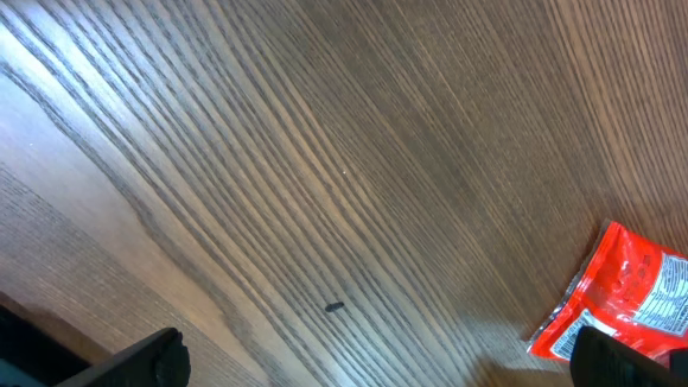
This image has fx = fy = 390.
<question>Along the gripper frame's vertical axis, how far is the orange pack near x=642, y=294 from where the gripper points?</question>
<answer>For the arm to point straight at the orange pack near x=642, y=294, its up/down shift in the gripper frame is 7.9 cm down.</answer>
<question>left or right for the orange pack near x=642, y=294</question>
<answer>To line up with the orange pack near x=642, y=294, the gripper must shift right.</answer>
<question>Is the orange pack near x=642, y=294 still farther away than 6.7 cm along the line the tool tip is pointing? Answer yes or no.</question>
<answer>Yes.</answer>
